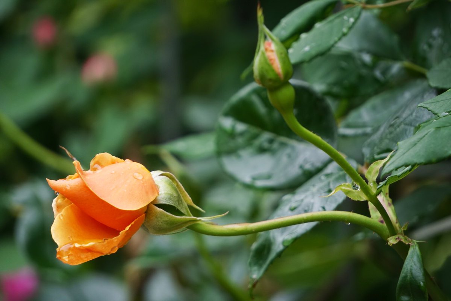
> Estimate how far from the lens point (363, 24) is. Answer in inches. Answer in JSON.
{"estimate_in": 13.9}
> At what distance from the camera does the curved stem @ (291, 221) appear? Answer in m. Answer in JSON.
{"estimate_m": 0.252}
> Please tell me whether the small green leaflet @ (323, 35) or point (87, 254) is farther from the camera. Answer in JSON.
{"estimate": "small green leaflet @ (323, 35)"}
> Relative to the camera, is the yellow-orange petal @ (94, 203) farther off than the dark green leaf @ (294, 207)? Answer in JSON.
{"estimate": false}
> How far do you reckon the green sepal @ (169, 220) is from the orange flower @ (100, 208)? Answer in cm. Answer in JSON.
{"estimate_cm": 2.6}
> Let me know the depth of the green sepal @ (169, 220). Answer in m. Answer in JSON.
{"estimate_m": 0.254}
